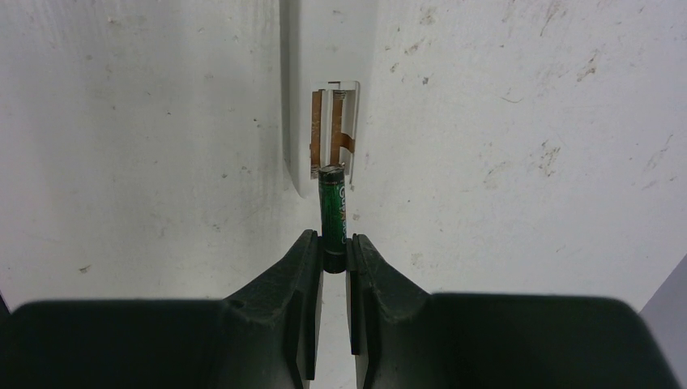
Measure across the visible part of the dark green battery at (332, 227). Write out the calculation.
Real size ≈ 4.1 cm
Opposite edges: (331, 165), (334, 272)
Size in pixels = √((334 − 331)² + (272 − 165)²) = 107 px
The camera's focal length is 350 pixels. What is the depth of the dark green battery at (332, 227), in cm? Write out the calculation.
Depth = focal length × real size ÷ size in pixels = 350 × 4.1 ÷ 107 = 13.4 cm
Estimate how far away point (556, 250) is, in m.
0.347
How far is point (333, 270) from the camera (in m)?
0.136
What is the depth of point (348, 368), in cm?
32.8
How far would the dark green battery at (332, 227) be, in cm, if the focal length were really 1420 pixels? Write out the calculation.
Depth = focal length × real size ÷ size in pixels = 1420 × 4.1 ÷ 107 = 54.4 cm
